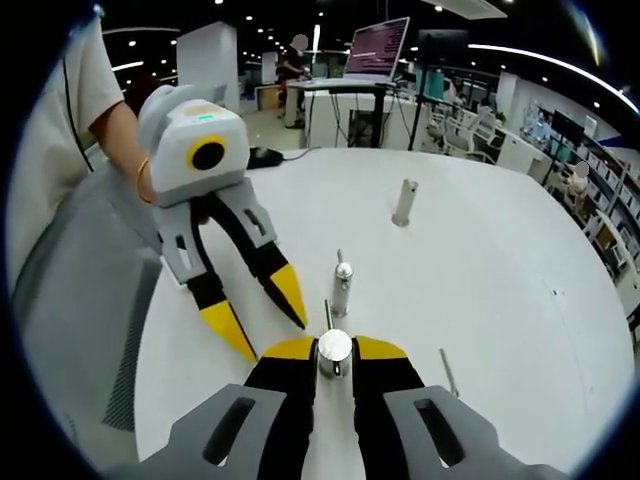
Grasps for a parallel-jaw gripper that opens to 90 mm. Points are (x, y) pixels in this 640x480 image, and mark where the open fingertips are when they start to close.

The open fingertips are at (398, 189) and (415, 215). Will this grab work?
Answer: Yes

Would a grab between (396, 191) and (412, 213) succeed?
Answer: Yes

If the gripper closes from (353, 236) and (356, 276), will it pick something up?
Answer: No

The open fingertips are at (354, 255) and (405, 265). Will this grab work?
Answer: No

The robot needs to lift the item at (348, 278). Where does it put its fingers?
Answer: [[322, 285], [360, 295]]

